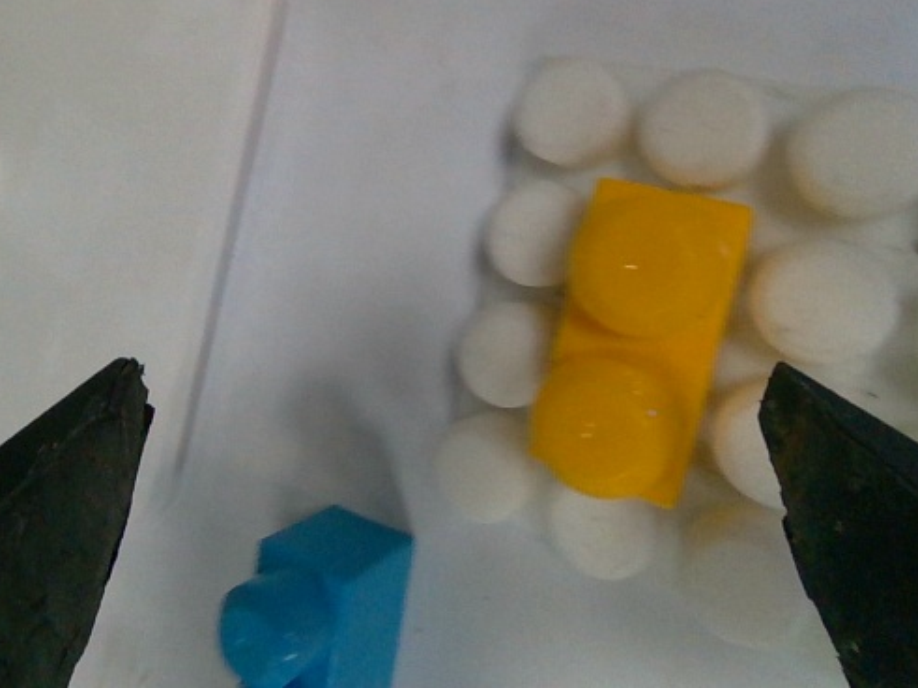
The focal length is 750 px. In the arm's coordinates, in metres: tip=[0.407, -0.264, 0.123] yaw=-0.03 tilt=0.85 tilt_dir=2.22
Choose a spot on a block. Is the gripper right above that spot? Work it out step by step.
Block: at (634, 344)
Going straight down, the gripper lands at: (593, 370)
Error right in the picture ≈ 0.005 m
Error up in the picture ≈ 0.005 m
Picture right, in the arm's axes = (cos(yaw), sin(yaw)) = (cos(-0.03), sin(-0.03)) = (1.000, -0.030)
Picture up, in the arm's axes = (-sin(yaw), cos(yaw)) = (0.030, 1.000)
Move = error right × picture right + error up × picture up = 0.005 × (1.000, -0.030) + 0.005 × (0.030, 1.000) = (0.005, 0.005) m
Target = tip + move = (0.407, -0.264) + (0.005, 0.005) = (0.412, -0.259) m
Distance to move = √(0.005² + 0.005²) = 0.007 m
Lined up (within 0.02 m)? 0.007 < 0.02, so yes
